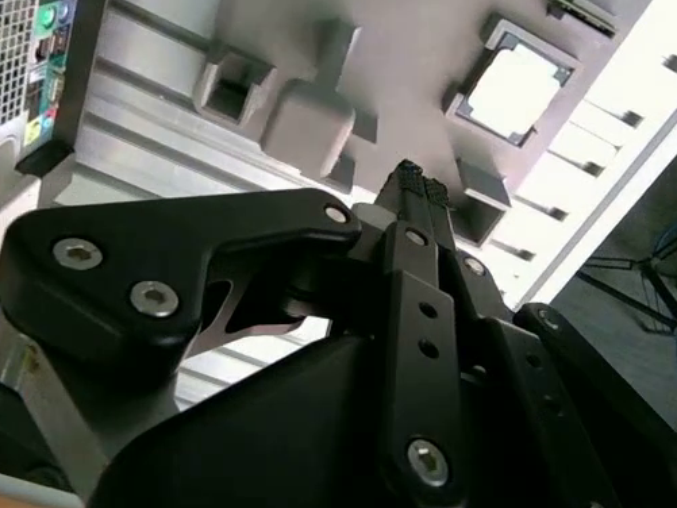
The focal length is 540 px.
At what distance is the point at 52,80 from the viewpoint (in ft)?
1.03

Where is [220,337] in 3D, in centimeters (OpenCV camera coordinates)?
(-2.2, 1.6, 10.3)

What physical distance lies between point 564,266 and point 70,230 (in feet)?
1.25

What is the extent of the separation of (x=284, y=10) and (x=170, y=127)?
0.11 metres

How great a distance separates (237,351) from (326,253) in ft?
1.25

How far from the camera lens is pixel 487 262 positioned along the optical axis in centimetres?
40.2

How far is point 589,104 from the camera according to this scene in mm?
327

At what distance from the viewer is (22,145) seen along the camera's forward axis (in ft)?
1.03

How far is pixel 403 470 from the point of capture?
61mm

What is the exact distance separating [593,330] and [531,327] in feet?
5.13

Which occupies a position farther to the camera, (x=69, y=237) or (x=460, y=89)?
(x=460, y=89)

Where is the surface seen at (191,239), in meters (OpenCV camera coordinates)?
(-0.024, -0.002, 0.088)

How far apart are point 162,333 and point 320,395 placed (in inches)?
0.89

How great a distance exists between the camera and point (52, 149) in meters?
0.34

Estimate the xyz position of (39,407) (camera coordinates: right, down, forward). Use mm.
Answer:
(-41, 21, 77)

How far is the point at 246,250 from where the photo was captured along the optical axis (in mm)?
94

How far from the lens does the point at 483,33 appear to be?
11.89 inches

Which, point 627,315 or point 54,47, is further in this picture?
point 627,315

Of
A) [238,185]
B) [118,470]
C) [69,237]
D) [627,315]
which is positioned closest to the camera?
[118,470]

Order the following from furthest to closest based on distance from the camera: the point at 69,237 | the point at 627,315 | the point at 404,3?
the point at 627,315
the point at 404,3
the point at 69,237

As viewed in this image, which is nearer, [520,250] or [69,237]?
[69,237]

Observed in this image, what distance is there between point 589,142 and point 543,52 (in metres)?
0.08

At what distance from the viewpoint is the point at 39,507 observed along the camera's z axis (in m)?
0.87
